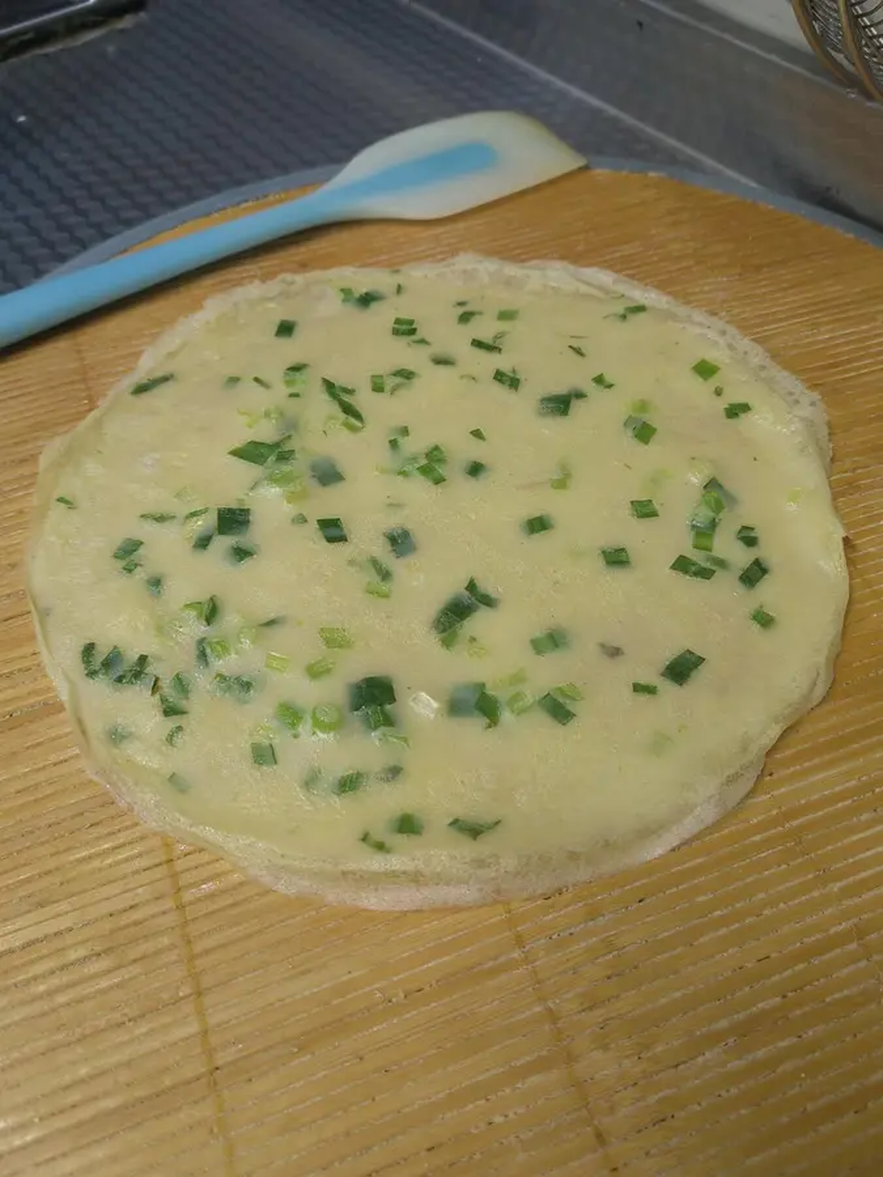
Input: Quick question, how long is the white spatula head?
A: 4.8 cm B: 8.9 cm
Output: B
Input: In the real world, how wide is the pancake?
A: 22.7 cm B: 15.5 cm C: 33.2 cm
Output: A
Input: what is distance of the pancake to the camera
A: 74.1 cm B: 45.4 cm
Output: B
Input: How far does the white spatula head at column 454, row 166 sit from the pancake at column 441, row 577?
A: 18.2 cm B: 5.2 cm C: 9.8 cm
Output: A
